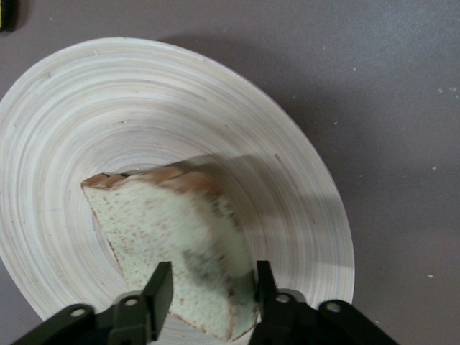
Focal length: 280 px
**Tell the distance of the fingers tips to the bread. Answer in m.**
0.05

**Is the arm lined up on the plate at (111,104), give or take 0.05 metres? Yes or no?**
no

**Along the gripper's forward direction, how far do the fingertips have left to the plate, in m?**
0.04

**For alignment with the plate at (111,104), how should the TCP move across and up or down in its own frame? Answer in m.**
left by 0.07, up by 0.10

